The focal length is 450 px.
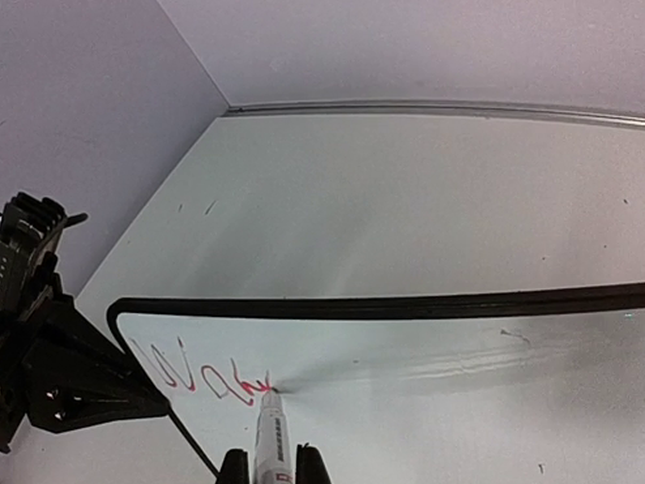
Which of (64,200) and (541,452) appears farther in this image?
(64,200)

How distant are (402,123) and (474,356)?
1.485ft

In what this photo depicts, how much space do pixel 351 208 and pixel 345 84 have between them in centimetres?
22.8

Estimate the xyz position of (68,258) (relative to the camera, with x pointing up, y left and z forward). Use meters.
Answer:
(-0.026, 0.381, 0.603)

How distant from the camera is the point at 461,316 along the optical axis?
0.393ft

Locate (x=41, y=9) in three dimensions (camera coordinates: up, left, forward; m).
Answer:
(0.334, 0.391, 0.492)

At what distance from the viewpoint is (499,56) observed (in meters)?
0.45

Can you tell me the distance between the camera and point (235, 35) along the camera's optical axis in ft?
2.07

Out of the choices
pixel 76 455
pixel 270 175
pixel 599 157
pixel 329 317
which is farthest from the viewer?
pixel 270 175

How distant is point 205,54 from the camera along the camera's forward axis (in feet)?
2.30

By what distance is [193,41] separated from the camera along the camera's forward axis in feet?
2.24

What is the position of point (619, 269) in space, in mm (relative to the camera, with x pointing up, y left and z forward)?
(-22, -240, 309)

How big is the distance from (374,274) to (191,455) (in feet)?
0.77

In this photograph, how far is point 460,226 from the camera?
40.6 cm

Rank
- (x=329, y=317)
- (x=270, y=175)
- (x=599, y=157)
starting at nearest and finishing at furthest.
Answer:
(x=329, y=317)
(x=599, y=157)
(x=270, y=175)

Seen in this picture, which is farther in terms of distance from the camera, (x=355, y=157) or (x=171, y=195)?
(x=171, y=195)

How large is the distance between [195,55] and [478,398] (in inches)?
29.05

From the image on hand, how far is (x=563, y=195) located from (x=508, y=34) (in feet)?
0.61

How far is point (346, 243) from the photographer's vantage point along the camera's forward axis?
45.1cm

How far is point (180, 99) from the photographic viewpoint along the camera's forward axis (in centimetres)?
71.5

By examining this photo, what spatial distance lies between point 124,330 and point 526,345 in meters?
0.17

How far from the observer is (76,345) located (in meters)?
0.21

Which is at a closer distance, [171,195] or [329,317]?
[329,317]
